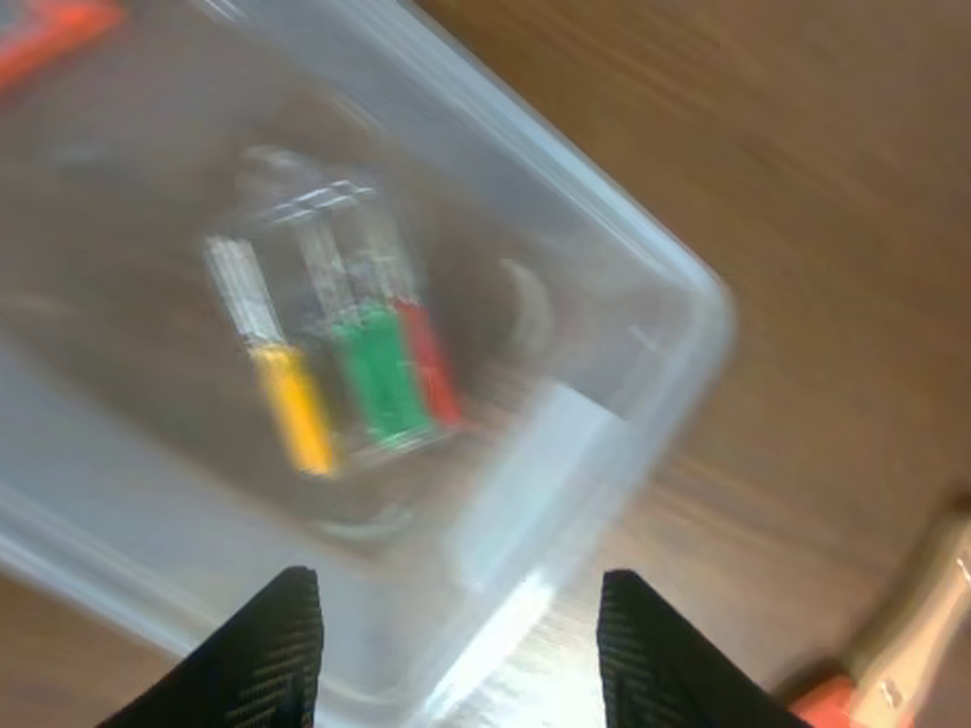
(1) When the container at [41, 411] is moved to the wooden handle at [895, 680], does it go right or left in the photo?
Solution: right
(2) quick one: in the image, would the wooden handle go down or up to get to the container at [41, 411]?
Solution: up
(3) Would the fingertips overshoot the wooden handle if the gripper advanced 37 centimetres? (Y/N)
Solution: Y
